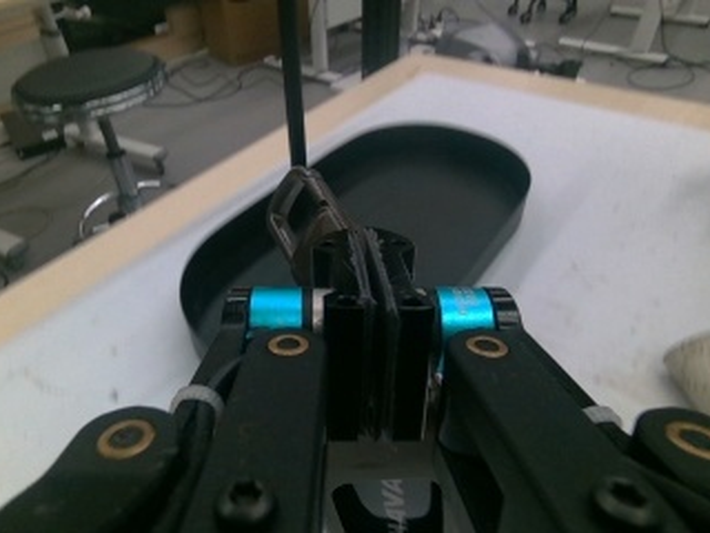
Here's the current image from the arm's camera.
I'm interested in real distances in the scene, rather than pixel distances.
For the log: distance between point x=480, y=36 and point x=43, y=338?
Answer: 194.6 cm.
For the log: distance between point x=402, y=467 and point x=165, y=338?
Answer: 23.2 cm.
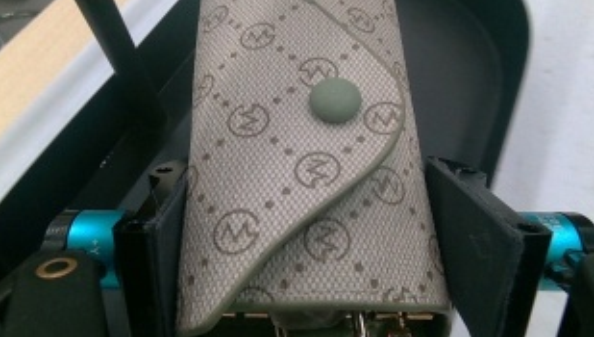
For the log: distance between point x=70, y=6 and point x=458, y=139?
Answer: 24.6 cm.
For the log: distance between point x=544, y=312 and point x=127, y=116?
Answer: 17.5 cm.
